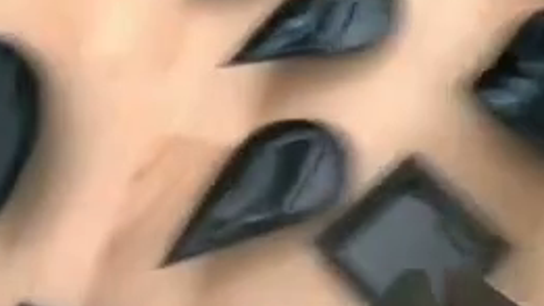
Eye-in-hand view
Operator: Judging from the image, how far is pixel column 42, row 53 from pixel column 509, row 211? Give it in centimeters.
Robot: Estimated: 23.9 cm.
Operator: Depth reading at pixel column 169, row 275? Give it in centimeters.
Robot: 29.8 cm, roughly.
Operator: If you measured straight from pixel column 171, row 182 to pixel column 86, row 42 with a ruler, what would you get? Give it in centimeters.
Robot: Around 9.2 cm, point to point.
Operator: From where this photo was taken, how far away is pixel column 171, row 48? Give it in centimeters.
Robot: 34.9 cm, roughly.
